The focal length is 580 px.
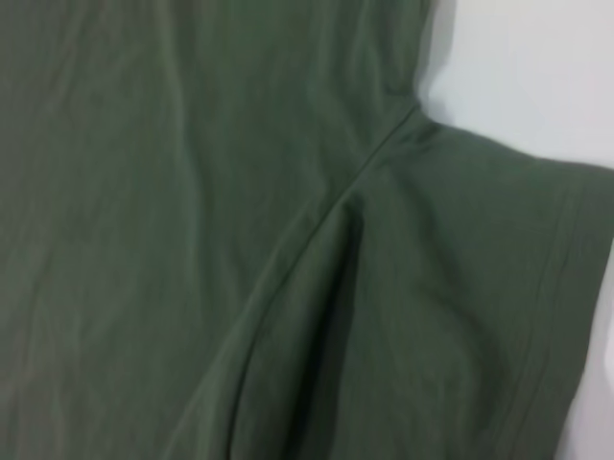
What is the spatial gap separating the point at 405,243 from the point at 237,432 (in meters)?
0.111

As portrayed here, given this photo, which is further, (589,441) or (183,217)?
(183,217)

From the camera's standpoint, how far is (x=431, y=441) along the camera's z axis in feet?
0.735

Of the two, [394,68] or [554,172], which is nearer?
[554,172]

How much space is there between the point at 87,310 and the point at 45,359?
0.118 ft

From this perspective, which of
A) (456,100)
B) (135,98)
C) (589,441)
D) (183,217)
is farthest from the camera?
(135,98)

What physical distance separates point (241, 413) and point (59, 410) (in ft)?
0.367

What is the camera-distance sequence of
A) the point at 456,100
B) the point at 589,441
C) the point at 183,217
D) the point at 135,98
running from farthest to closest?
1. the point at 135,98
2. the point at 183,217
3. the point at 456,100
4. the point at 589,441

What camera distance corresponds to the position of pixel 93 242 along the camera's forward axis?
0.341 metres

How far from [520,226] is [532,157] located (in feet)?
0.102

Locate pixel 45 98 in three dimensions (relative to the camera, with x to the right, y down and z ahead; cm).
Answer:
(-18.9, -9.4, 41.4)

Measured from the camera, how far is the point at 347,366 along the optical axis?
248 millimetres

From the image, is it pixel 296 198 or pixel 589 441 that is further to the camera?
pixel 296 198

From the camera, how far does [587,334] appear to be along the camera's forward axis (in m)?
0.220

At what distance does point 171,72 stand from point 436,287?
0.220m

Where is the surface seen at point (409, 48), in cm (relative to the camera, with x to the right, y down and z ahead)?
(4.7, -8.9, 28.5)

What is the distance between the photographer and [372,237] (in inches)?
10.36

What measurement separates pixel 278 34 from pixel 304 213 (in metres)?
0.115

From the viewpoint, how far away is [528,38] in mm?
264

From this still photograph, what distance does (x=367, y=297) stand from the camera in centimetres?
25.5

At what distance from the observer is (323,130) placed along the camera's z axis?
29.3 centimetres

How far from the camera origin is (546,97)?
25.0 centimetres

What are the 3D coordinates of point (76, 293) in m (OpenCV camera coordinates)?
(-0.134, 0.036, 0.332)
